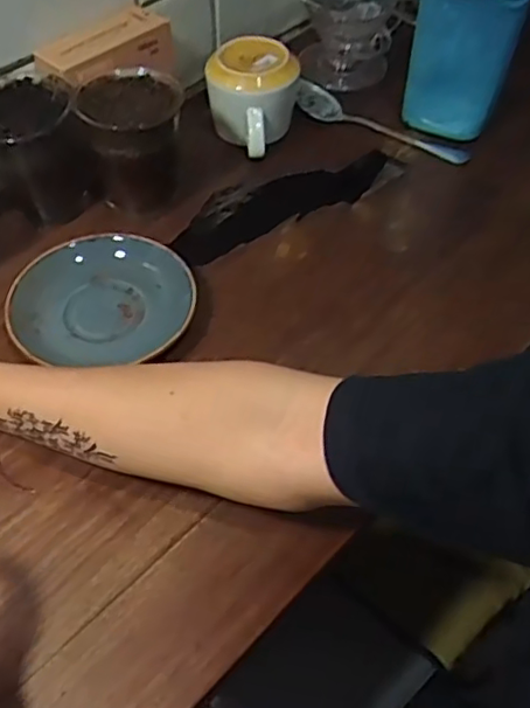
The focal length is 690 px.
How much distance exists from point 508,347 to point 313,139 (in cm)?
27.5

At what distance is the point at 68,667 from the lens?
37.8cm

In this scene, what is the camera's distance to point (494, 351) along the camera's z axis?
56.9 centimetres

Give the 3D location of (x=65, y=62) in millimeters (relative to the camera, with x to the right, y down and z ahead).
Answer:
(-168, -245, 584)

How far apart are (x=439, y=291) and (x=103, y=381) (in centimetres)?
28.8

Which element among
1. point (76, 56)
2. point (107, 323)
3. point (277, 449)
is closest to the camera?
point (277, 449)

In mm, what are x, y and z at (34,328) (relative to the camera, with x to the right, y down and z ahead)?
(-174, -19, 514)

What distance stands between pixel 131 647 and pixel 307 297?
0.292m

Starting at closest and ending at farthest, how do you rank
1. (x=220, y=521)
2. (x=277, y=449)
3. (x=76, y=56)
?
(x=277, y=449)
(x=220, y=521)
(x=76, y=56)

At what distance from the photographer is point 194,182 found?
0.604 m

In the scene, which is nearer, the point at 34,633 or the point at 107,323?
the point at 34,633

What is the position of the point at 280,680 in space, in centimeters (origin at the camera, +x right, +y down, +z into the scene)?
(1.4, 30.1, 63.0)

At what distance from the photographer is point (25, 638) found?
1.262ft

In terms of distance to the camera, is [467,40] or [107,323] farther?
[467,40]

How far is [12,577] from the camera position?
1.346 ft

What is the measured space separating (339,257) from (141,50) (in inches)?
9.91

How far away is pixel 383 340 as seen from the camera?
55.1 cm

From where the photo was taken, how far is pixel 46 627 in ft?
1.279

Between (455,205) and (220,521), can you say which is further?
(455,205)

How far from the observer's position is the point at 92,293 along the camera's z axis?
0.548 m

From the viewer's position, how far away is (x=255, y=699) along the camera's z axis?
617mm

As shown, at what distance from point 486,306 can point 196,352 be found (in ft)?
0.757

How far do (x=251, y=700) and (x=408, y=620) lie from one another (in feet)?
0.541
